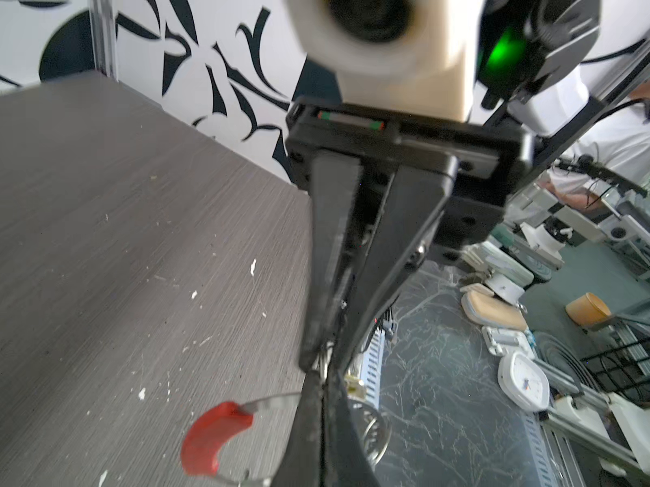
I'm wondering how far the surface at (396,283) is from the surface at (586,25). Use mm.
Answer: 196 mm
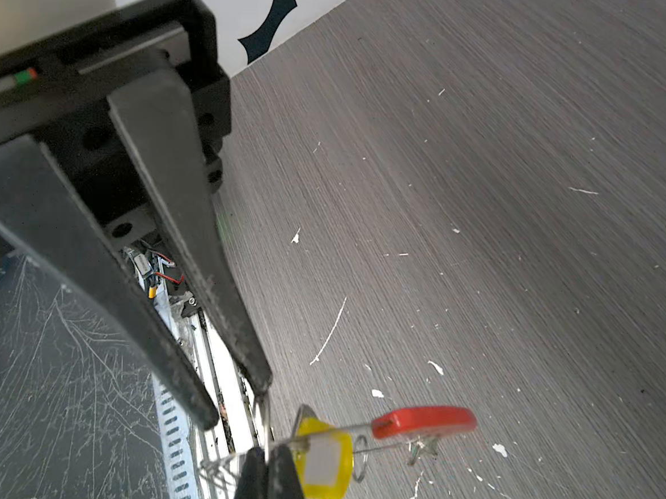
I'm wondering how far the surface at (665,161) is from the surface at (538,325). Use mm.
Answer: 187 mm
